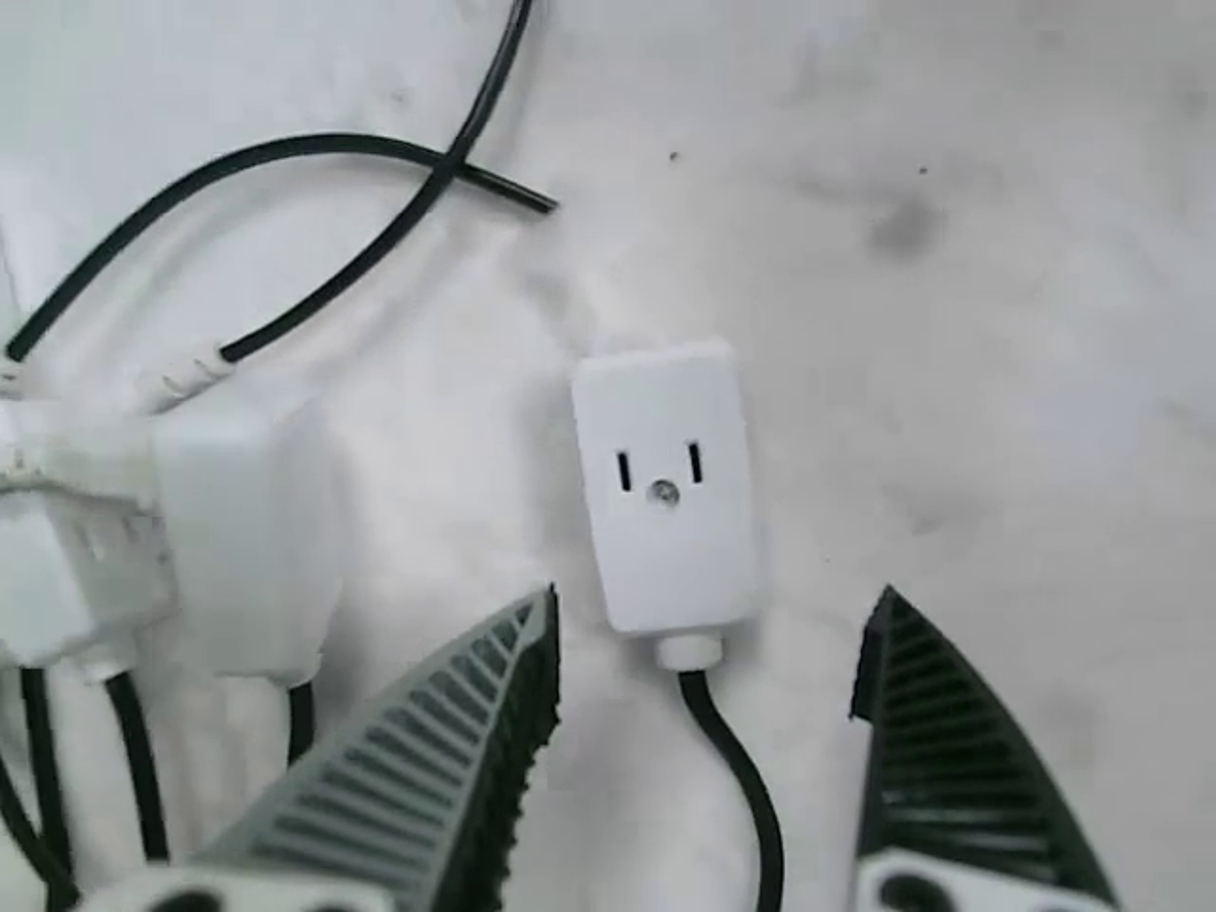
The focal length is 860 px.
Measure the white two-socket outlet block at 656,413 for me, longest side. 4.9 cm
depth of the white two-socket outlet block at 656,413 14.5 cm
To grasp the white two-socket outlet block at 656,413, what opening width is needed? 2.8 cm
